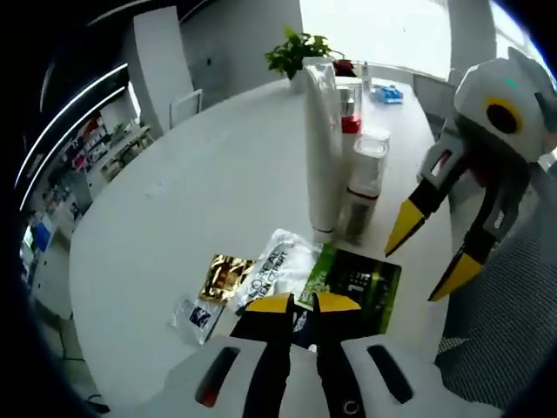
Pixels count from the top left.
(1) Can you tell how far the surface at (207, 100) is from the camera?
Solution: 2.368 metres
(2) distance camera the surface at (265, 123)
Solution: 0.510 metres
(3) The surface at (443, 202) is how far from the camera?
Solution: 0.228 metres
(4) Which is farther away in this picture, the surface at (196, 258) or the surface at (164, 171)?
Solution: the surface at (164, 171)
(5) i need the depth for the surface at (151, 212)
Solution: 0.304 metres
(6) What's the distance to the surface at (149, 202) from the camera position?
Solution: 0.330 metres
